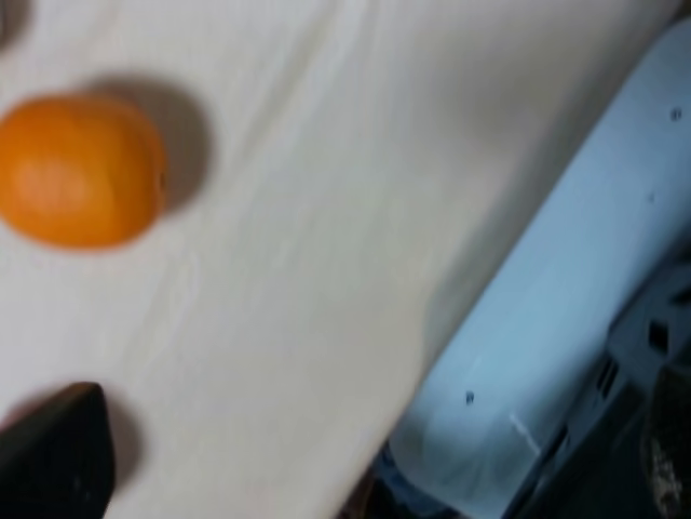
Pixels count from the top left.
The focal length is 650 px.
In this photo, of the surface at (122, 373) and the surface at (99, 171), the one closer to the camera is the surface at (99, 171).
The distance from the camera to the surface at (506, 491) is 57.6 cm.
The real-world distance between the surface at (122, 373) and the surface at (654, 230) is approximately 40.9 cm.
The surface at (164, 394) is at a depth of 36.6 cm.
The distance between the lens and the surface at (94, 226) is 28.6 cm.
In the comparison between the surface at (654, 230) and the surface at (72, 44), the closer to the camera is the surface at (72, 44).
